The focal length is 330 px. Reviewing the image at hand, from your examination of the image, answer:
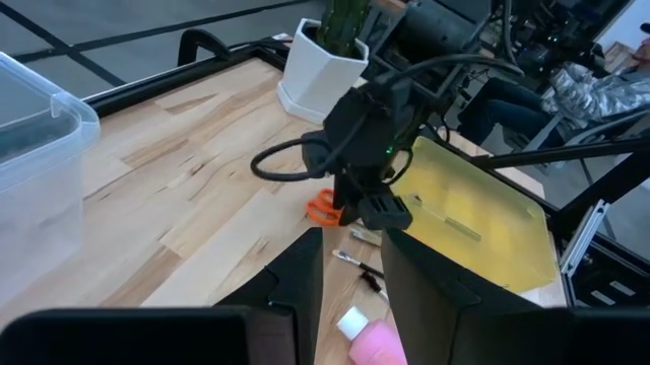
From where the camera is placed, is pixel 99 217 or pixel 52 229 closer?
pixel 52 229

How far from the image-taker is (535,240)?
54.6cm

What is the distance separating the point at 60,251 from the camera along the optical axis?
0.298 m

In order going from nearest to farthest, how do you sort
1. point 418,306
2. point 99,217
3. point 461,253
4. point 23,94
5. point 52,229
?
point 418,306 < point 23,94 < point 52,229 < point 99,217 < point 461,253

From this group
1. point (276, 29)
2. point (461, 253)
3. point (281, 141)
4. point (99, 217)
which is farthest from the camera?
point (276, 29)

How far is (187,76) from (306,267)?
576 millimetres

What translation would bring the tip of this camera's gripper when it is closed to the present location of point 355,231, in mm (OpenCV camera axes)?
(31, 45, 355)

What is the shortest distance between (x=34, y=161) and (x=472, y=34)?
1.129ft

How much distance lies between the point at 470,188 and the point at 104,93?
24.71 inches

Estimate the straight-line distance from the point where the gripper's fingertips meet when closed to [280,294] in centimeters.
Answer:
5.1

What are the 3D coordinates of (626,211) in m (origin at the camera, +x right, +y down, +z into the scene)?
(2.687, 0.229, 2.923)

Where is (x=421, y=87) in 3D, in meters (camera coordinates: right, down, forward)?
(0.086, -0.089, 0.297)

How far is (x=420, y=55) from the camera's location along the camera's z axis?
31.1cm

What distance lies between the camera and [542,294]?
0.519 metres

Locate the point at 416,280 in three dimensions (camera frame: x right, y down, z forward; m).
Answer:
(0.021, 0.022, 0.076)

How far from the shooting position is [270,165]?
0.498 metres

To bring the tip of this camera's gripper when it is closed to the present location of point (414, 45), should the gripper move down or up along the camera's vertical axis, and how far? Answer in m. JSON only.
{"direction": "up", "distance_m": 0.152}

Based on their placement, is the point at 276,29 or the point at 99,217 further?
the point at 276,29

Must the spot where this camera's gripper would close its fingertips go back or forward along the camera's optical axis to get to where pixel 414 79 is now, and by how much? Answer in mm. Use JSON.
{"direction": "forward", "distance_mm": 185}

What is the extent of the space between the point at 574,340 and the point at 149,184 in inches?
17.04

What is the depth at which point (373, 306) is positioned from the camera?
39.0 cm

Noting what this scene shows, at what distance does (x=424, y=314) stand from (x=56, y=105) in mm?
284

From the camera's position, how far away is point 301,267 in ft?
0.246

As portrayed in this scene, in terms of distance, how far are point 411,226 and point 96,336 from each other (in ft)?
1.627

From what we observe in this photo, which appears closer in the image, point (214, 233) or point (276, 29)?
point (214, 233)

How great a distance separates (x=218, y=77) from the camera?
61.3 cm

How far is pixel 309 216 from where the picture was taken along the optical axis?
454mm
